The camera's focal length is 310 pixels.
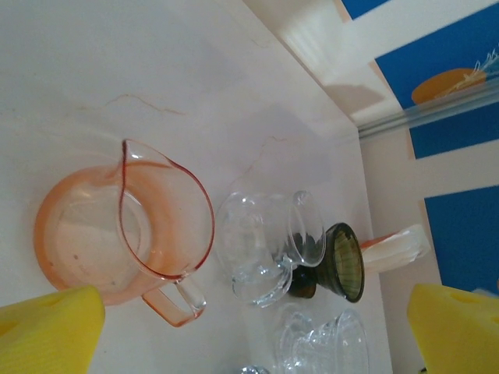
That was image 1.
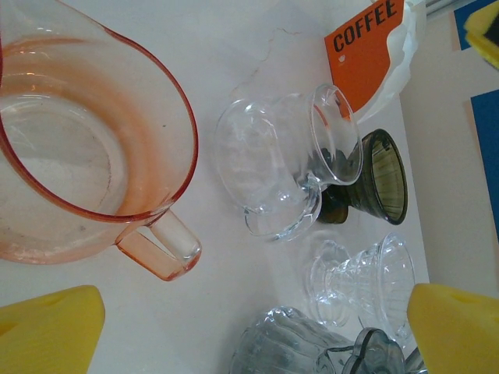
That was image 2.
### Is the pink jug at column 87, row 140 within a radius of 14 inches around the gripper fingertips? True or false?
true

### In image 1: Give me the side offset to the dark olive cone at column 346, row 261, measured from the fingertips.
right: 5.5 inches

